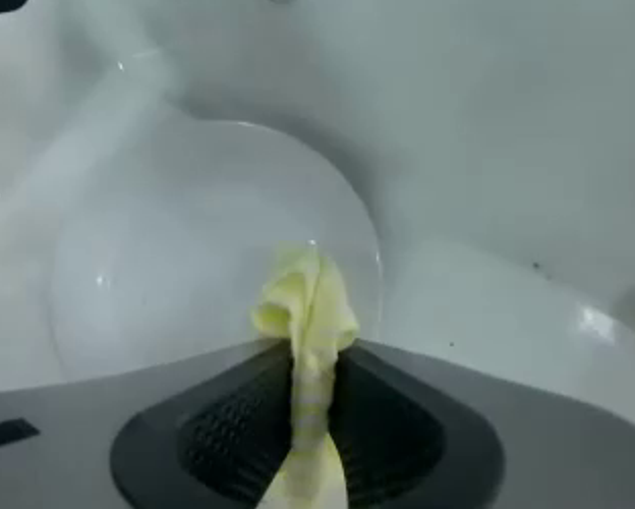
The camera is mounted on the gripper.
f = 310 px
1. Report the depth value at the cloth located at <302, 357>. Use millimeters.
Around 103 millimeters.
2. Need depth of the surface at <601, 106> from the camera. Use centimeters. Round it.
Around 6 centimeters.
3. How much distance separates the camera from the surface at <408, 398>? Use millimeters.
Around 73 millimeters.
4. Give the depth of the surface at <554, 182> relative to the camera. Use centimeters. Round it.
Around 8 centimeters.
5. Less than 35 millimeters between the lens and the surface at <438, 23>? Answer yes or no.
No.
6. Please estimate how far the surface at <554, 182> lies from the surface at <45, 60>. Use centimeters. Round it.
Around 36 centimeters.
